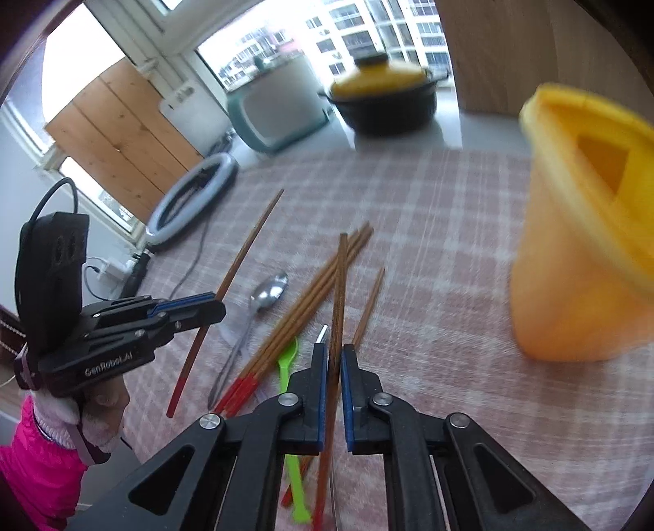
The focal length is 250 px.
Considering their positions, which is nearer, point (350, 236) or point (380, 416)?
point (380, 416)

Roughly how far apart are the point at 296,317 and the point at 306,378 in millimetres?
120

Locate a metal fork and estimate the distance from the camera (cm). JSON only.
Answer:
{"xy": [322, 334], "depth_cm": 20.6}

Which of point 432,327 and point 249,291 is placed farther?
point 249,291

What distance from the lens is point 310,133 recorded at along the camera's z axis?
0.40 meters

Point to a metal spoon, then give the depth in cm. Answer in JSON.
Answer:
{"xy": [268, 288], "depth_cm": 25.7}

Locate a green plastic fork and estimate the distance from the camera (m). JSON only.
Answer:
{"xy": [288, 360], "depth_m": 0.203}

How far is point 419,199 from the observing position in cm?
23.4

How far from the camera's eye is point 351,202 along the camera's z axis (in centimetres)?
26.9

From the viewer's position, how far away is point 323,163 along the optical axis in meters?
0.33

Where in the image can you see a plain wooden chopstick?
(339,294)

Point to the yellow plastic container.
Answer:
[580,244]

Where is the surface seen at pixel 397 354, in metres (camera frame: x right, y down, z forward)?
(0.051, 0.052, 0.177)

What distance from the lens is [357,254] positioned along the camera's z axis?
0.764 ft

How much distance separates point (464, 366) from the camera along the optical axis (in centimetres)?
15.2

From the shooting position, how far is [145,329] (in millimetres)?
127

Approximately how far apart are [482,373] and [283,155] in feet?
1.38

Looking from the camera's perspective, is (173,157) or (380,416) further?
(173,157)

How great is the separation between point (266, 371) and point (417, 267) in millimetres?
155

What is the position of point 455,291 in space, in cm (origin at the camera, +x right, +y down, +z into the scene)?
(9.9, 0.6, 18.0)

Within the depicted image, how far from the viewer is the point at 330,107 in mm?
396

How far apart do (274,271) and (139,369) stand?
283 mm
